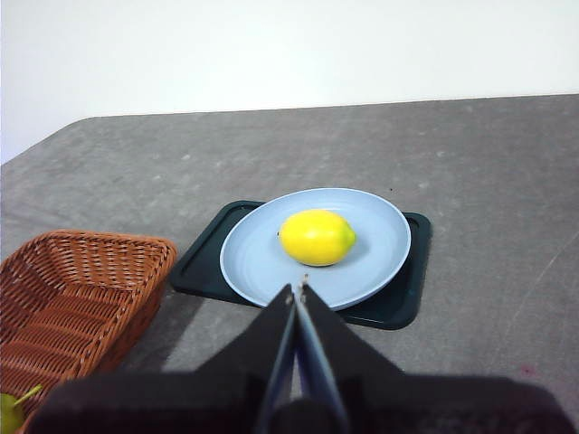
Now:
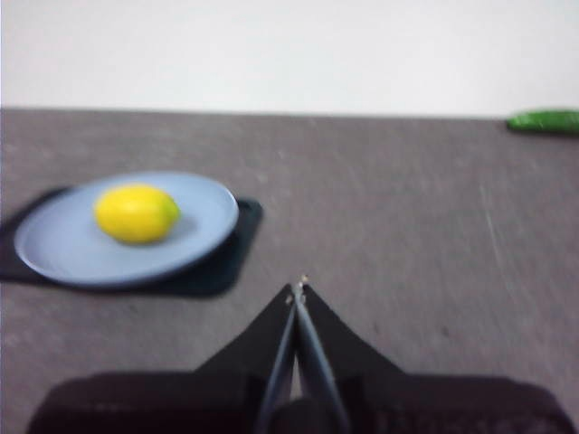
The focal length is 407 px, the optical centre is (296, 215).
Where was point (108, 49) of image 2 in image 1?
[259, 53]
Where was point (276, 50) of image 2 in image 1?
[428, 34]
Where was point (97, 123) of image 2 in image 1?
[253, 127]
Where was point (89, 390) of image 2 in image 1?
on the gripper
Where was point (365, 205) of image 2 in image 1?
[551, 219]
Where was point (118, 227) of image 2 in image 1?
[302, 253]
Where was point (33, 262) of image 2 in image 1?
[235, 284]
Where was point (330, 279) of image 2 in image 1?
[522, 314]
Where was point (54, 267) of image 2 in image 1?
[251, 288]
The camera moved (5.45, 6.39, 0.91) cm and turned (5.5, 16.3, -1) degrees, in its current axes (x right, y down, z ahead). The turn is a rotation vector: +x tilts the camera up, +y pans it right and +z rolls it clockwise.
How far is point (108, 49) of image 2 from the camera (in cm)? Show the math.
Same point in image 1: (259, 53)
Lens distortion: small
With the camera's turn undone = (259, 53) rotated by (-5.5, -16.3, 1) degrees = (142, 86)
Shift in y = 86 - 49 = 37 px
Pixels from centre = 86 - 215 = -129 px
Depth = (focal length * move down - pixels from centre * move ahead) / shift = (407 * 6.39 - (-129) * 0.91) / 37 = (2600.73 - (-117.39)) / 37 = 2718.12 / 37 = 73.5 cm
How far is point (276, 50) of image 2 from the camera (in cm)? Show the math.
Same point in image 1: (428, 34)
Lens distortion: small
With the camera's turn undone = (428, 34) rotated by (-5.5, -16.3, 1) degrees = (308, 88)
Shift in y = 88 - 50 = 38 px
Pixels from centre = 88 - 215 = -127 px
Depth = (focal length * move down - pixels from centre * move ahead) / shift = (407 * 6.39 - (-127) * 0.91) / 38 = (2600.73 - (-115.57)) / 38 = 2716.3 / 38 = 71.5 cm
